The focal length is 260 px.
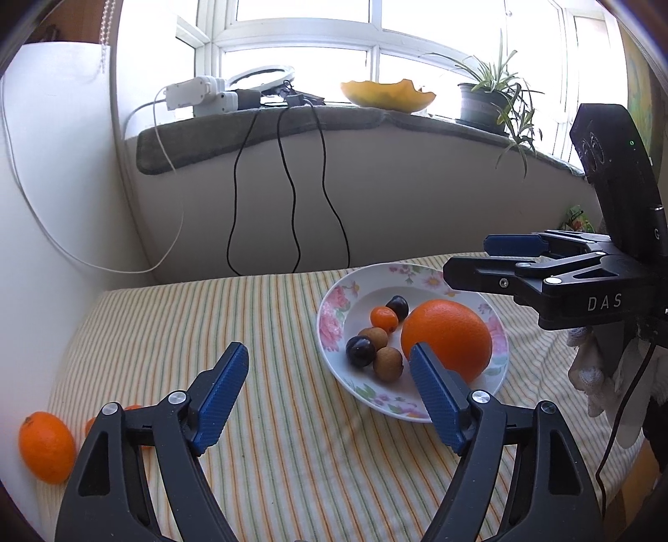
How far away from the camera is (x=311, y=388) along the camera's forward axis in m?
0.195

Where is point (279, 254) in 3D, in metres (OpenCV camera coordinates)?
(-0.090, -0.043, 0.459)

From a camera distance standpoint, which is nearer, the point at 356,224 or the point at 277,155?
the point at 277,155

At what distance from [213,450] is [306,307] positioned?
0.167m

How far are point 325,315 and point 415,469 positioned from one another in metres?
0.146

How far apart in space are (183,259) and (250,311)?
0.273m

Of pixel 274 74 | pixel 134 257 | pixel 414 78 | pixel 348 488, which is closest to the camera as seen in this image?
pixel 348 488

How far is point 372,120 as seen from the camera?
1.171 feet

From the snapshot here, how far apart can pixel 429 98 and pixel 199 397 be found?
510 mm

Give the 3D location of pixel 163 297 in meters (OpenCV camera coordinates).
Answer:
(-0.202, 0.024, 0.266)

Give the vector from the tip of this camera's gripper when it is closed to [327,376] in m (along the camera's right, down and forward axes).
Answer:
(-0.001, 0.048, 0.074)

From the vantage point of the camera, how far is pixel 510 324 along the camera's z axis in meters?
0.245

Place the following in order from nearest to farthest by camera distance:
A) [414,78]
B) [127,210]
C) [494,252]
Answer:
[494,252], [127,210], [414,78]

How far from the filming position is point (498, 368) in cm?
17.2

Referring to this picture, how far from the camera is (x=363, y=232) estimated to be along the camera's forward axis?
0.488 meters

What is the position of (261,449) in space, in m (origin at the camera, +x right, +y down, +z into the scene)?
(-0.048, 0.124, 0.151)

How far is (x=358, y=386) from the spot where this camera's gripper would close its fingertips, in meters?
0.058

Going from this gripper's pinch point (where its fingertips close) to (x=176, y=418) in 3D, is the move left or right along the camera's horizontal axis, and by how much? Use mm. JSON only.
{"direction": "left", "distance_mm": 45}

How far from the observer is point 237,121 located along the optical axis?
1.054 ft

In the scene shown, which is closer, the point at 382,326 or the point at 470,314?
the point at 470,314

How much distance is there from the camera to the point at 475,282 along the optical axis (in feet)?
0.401

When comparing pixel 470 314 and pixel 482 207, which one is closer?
pixel 470 314

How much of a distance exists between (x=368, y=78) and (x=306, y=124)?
0.884m

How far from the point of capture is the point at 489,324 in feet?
0.693

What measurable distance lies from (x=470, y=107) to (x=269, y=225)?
0.527m

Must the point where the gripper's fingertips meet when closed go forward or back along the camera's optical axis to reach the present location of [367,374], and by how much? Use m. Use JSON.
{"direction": "forward", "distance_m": 0.057}

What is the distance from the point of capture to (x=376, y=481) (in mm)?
132
